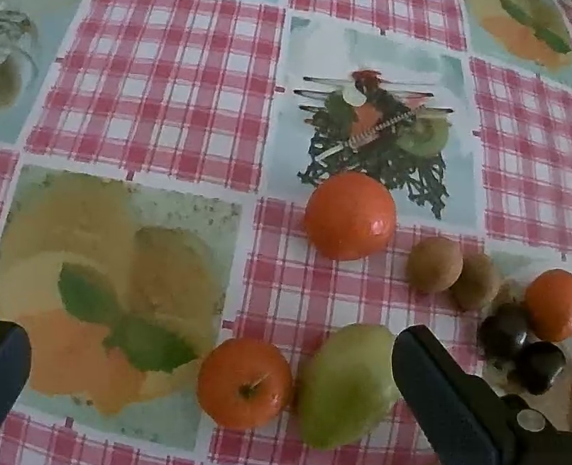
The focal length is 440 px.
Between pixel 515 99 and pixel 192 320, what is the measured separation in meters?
0.237

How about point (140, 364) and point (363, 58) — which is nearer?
point (140, 364)

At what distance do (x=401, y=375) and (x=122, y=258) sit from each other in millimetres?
130

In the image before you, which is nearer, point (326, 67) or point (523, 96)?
point (326, 67)

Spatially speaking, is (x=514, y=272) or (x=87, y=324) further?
(x=514, y=272)

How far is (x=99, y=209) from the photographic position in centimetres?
18.9

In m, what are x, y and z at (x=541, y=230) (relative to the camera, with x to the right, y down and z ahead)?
(0.151, 0.002, 0.224)

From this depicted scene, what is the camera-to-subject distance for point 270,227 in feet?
0.656

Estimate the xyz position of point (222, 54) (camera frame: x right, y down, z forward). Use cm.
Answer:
(-3.3, -9.8, 22.3)

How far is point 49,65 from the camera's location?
0.206m

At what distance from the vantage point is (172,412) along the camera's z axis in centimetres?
16.9

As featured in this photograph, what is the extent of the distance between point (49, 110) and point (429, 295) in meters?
0.216

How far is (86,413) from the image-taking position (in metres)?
0.162

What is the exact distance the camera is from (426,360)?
0.097 meters

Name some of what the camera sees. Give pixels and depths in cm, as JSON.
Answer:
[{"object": "green fruit", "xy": [345, 386], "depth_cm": 15.3}, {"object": "orange", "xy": [243, 383], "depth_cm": 15.1}, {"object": "checked tablecloth", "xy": [172, 67], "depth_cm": 21.7}]

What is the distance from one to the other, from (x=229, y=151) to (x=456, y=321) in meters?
0.140

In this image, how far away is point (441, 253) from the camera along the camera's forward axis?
7.34 inches

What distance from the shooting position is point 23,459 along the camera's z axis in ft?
0.488
